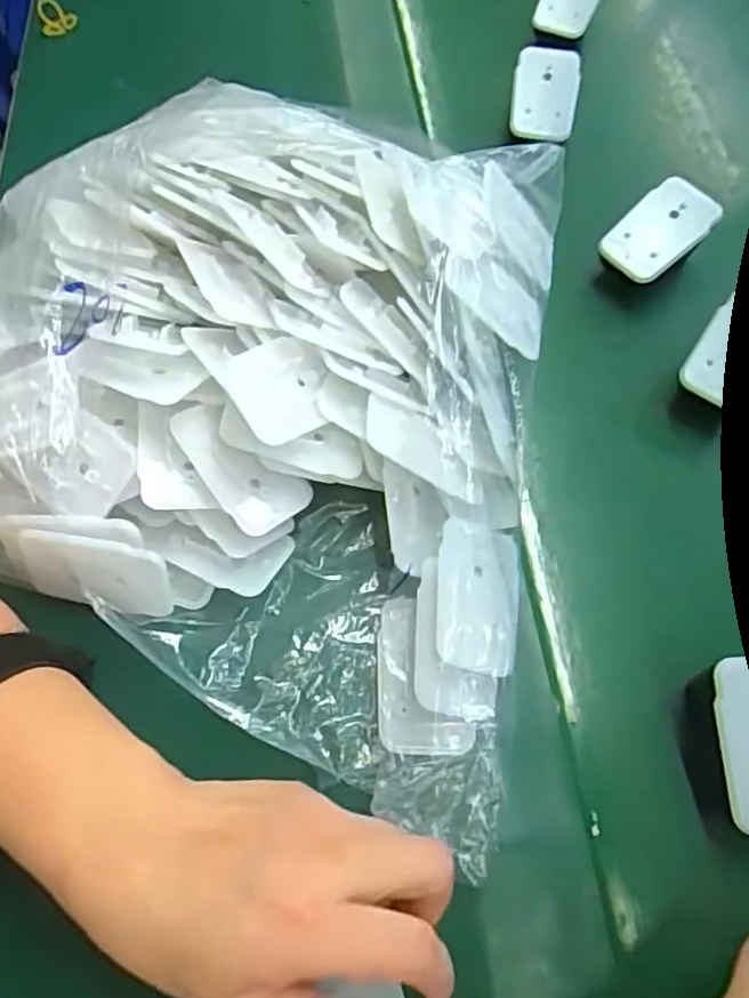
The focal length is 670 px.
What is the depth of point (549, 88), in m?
0.454
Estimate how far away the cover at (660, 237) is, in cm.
40.2
